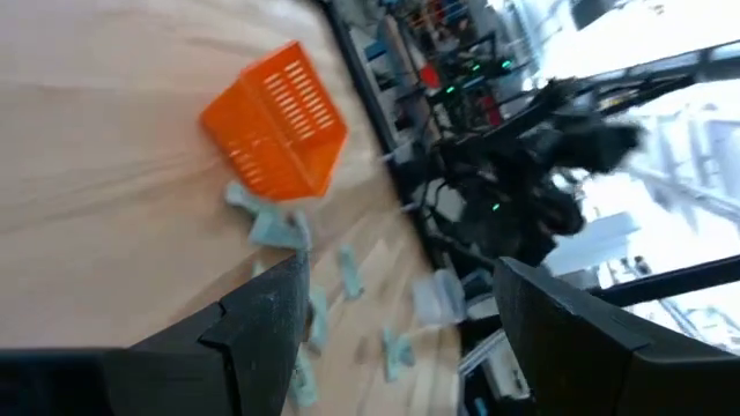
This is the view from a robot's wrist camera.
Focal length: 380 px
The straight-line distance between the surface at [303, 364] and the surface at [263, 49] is three hundred thirty-six millimetres.
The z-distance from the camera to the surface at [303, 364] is two hundred eighty-nine millimetres.
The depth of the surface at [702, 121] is two thousand nine hundred fifty-nine millimetres.
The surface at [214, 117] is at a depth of two hundred eighty-one millimetres.
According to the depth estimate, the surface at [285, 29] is four hundred ninety-eight millimetres from the camera.
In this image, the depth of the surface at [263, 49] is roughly four hundred twenty millimetres.
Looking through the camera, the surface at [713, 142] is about two thousand nine hundred twelve millimetres away.
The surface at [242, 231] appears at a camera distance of two hundred eighty-eight millimetres.
